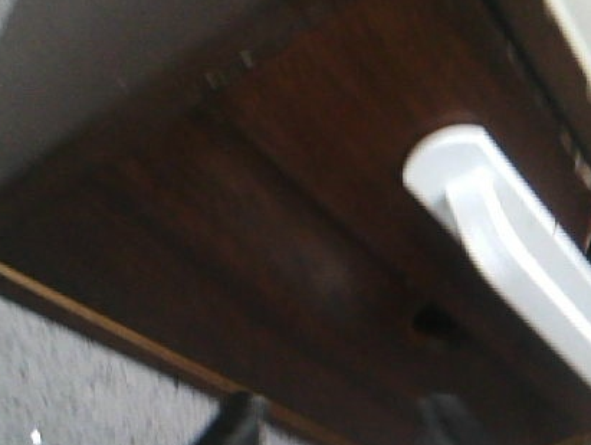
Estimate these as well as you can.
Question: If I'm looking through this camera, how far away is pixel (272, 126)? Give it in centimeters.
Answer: That's 20.8 centimeters.

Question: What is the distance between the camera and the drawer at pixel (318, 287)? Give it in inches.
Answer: 10.5 inches from the camera.

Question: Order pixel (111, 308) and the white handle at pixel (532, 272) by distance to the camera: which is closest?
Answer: It's the white handle at pixel (532, 272).

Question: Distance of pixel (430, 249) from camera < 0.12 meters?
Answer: No.

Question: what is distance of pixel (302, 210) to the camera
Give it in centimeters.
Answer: It's about 23.4 centimeters away.

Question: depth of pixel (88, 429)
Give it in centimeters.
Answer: The depth is 25.8 centimeters.

